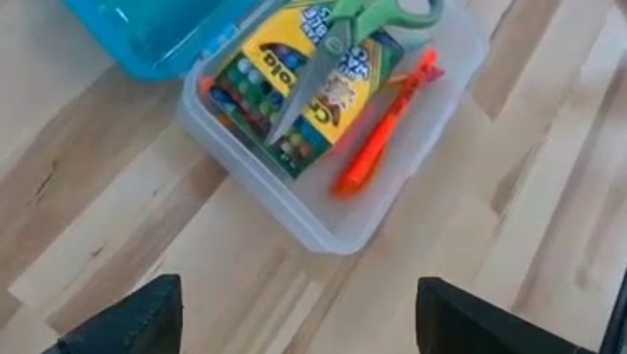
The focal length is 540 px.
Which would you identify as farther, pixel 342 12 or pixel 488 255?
pixel 488 255

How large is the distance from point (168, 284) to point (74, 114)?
0.204 metres

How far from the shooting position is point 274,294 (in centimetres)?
30.4

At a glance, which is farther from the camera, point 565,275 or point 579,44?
point 579,44

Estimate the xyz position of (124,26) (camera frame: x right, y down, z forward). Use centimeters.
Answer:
(-10.4, -8.3, 29.5)

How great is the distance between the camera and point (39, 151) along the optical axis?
0.256 m

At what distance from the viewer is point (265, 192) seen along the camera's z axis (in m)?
0.290

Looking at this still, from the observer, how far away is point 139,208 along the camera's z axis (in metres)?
0.276

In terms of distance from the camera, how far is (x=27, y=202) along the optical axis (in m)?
0.248

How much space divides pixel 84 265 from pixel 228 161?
0.299 feet

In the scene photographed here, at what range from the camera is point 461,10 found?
38.6 cm

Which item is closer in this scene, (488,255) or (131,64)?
(131,64)

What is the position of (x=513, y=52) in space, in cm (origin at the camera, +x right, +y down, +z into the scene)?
(16.6, -10.3, 47.9)

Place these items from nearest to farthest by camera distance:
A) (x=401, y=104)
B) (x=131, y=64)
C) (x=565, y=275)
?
1. (x=131, y=64)
2. (x=401, y=104)
3. (x=565, y=275)

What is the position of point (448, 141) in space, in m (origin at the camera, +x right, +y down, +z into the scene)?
(0.097, -0.025, 0.410)

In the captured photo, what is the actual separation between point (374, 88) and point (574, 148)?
0.245 metres

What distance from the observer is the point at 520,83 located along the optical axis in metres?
0.475

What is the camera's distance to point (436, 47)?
414mm

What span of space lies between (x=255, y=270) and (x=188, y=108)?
9.7 centimetres

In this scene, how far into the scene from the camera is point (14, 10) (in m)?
0.267

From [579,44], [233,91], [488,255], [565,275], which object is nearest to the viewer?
[233,91]

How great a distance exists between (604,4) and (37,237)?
574mm

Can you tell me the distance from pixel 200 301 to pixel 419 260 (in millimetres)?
156
